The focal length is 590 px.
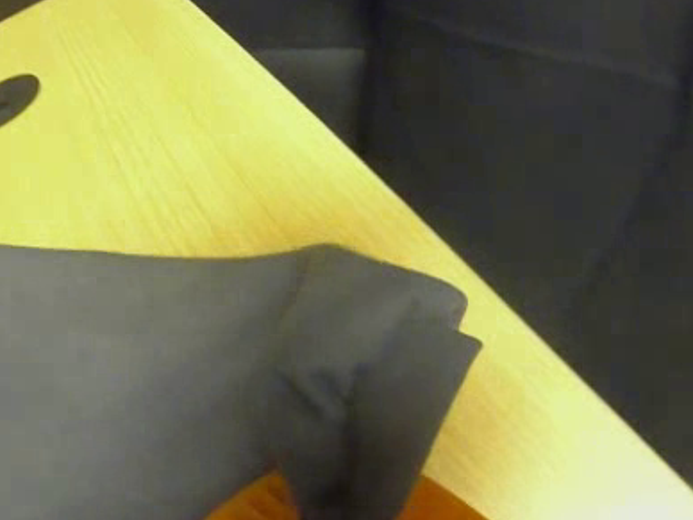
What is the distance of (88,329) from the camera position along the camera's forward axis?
18.4 centimetres

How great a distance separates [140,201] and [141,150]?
0.032m

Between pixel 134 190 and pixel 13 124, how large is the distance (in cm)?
10.5

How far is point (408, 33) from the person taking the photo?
18.23 inches

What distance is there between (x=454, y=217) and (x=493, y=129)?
0.400ft

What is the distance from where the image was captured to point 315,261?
7.78 inches

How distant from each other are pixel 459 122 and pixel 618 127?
145 millimetres

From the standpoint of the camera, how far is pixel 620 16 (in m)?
0.344

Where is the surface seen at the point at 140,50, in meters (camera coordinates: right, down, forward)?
(-0.115, -0.130, 0.284)

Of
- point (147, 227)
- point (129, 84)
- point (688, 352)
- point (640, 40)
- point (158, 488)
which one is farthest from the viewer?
point (688, 352)

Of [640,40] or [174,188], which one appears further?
[640,40]

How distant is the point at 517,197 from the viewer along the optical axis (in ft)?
1.667

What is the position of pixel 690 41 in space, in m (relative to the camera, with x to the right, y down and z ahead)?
(0.246, -0.169, 0.324)

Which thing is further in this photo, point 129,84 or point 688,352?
point 688,352

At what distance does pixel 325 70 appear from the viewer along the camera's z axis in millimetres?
531

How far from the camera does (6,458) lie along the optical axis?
154mm

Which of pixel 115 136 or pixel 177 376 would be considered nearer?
pixel 177 376

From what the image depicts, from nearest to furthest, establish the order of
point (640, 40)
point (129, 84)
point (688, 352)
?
point (129, 84) → point (640, 40) → point (688, 352)

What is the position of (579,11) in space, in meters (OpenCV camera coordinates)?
(0.174, -0.203, 0.359)

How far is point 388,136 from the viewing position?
55.3 cm

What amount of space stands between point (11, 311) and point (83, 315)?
0.032m

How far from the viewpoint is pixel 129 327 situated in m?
0.185

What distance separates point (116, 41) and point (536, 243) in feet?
1.361
